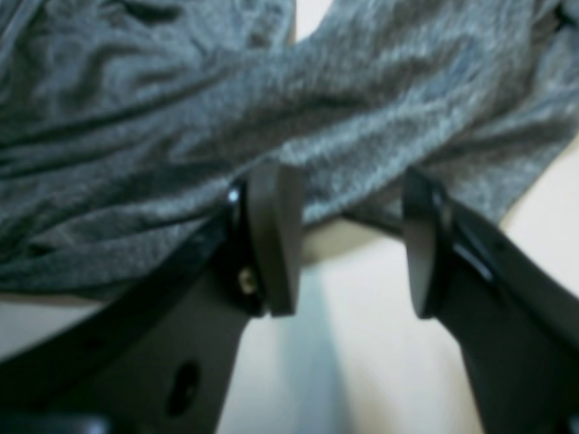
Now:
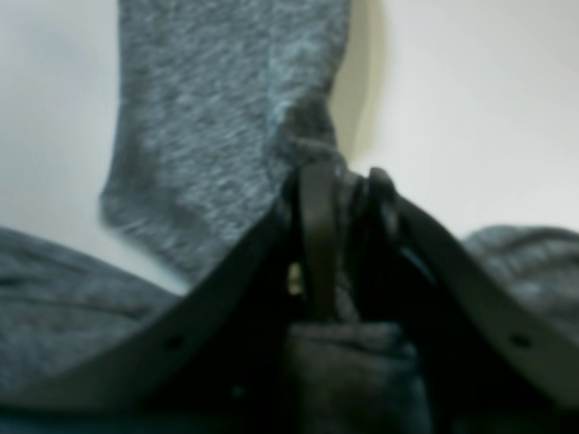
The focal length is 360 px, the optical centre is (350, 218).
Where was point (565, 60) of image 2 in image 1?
out of view
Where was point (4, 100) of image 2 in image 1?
out of view
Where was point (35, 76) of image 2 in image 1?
out of view
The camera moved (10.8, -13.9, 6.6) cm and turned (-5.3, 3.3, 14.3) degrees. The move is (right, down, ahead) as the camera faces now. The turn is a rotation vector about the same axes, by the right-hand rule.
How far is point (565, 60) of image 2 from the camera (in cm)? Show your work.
In image 1: out of view, so can't triangulate
Estimated depth ≈ 11.2 cm
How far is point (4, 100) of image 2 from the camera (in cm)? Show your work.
In image 1: out of view, so can't triangulate
Estimated depth ≈ 15.6 cm
